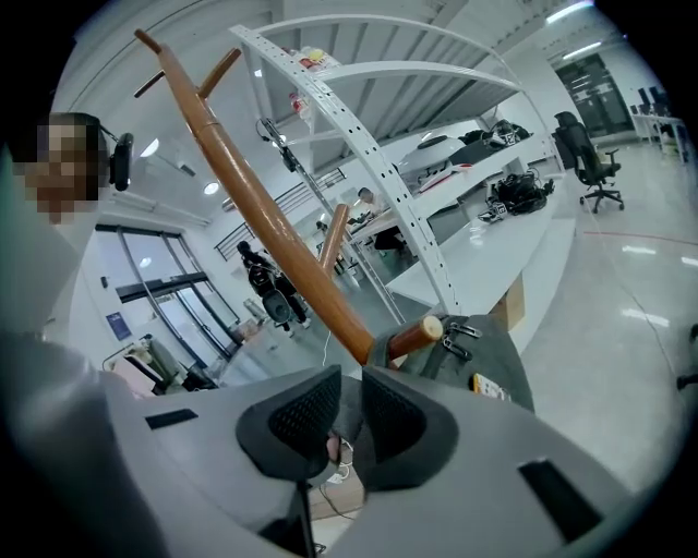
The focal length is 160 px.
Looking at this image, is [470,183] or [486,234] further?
[486,234]

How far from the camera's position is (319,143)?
0.545 metres

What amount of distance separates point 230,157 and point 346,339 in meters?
0.208

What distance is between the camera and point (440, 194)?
0.333 m

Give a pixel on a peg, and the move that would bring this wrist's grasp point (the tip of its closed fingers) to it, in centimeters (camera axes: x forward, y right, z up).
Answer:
(420, 335), offset (-0.9, 5.1, 2.2)

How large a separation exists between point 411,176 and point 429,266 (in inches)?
29.63

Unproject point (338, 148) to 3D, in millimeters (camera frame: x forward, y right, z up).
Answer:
(690, -57, 689)

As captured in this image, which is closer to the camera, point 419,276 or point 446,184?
point 446,184

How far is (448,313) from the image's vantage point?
0.388 m

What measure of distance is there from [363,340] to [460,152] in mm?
725

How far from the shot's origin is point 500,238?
669mm

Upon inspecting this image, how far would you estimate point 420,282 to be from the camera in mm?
774

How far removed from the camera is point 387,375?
0.088 m

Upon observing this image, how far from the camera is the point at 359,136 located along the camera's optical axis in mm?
273

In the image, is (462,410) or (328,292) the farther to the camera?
(328,292)

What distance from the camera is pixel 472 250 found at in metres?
0.752

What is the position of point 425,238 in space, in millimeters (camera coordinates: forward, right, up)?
(341, 169, 105)

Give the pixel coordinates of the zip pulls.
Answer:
[462, 330]

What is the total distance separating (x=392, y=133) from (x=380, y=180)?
35.74 inches
